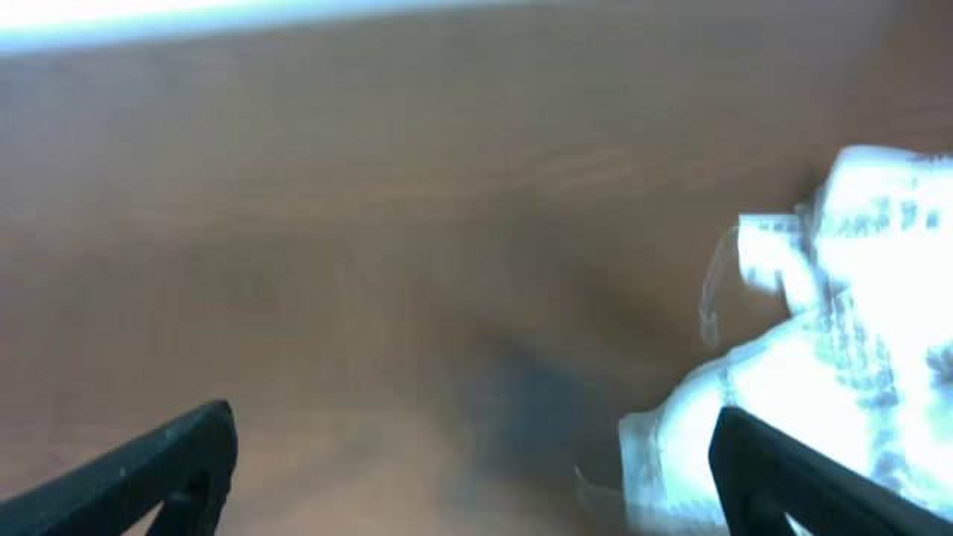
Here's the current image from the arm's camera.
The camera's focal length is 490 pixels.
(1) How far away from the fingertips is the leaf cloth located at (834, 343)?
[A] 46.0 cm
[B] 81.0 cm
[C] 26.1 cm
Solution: C
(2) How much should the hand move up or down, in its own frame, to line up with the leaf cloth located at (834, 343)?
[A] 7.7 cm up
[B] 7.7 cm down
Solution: B
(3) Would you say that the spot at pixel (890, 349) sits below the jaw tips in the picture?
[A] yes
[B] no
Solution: B
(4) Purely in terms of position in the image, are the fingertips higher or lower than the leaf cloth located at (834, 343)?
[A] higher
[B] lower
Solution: B
